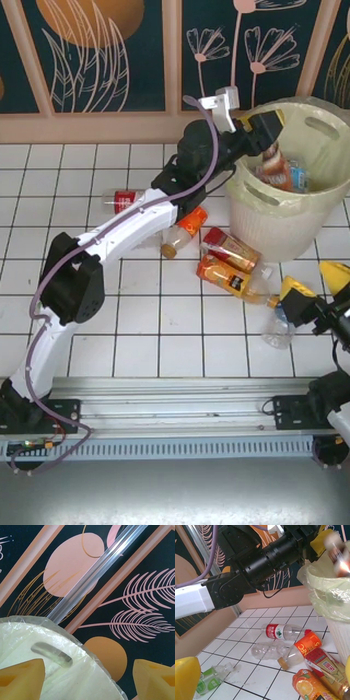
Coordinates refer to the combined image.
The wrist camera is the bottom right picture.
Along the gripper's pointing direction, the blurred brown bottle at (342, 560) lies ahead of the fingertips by 9 in.
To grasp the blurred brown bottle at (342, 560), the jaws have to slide right.
